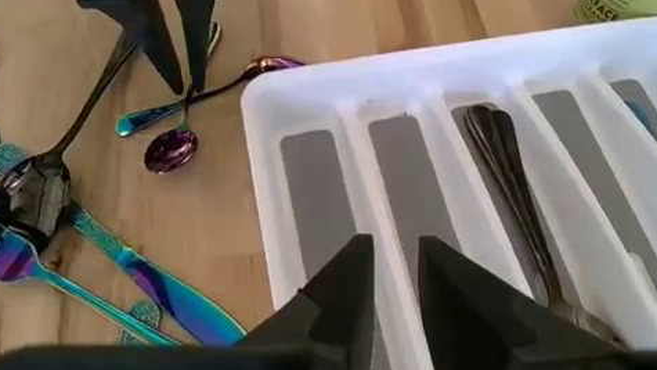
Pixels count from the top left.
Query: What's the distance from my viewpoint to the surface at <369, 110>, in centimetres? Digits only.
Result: 30.2
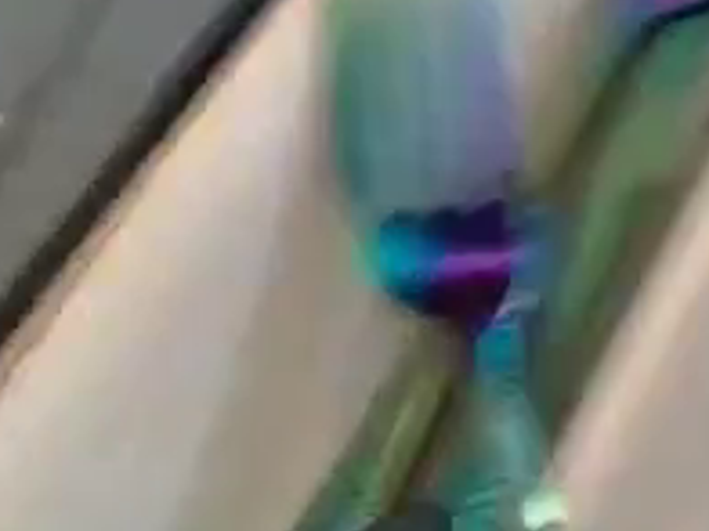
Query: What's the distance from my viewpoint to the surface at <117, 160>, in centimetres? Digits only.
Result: 167.4
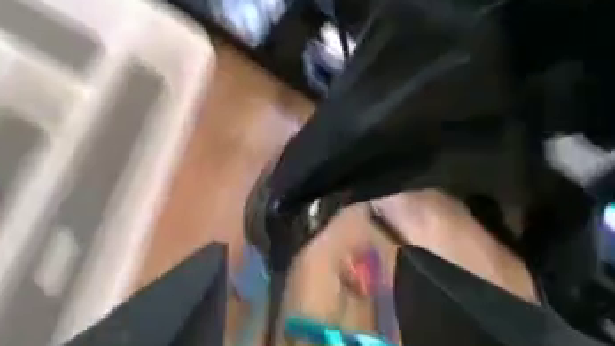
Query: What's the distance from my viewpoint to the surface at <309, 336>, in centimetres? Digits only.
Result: 40.1
